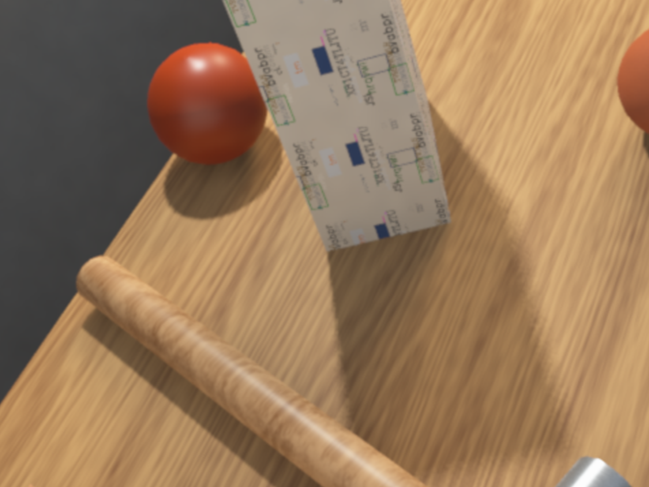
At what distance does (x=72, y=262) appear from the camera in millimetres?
818

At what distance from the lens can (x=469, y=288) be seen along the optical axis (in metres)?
0.49

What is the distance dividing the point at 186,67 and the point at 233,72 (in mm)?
25

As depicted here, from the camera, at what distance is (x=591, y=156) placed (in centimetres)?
52.7

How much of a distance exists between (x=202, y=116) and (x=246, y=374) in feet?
0.53

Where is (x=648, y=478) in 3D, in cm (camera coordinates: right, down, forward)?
(12.3, 8.9, 40.3)

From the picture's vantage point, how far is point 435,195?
508mm

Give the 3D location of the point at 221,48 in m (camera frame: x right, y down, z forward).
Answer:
(-0.056, -0.106, 0.574)

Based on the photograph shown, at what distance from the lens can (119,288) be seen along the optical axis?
1.704ft

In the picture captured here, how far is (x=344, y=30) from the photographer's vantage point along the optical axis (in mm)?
439

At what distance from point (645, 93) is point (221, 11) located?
21.18 inches

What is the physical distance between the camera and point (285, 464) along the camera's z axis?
45.4 centimetres

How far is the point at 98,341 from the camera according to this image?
53.5 cm

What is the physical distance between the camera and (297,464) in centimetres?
43.4

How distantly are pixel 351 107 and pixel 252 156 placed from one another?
0.471 ft

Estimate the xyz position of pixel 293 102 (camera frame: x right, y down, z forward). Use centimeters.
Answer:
(-1.3, -6.2, 46.4)
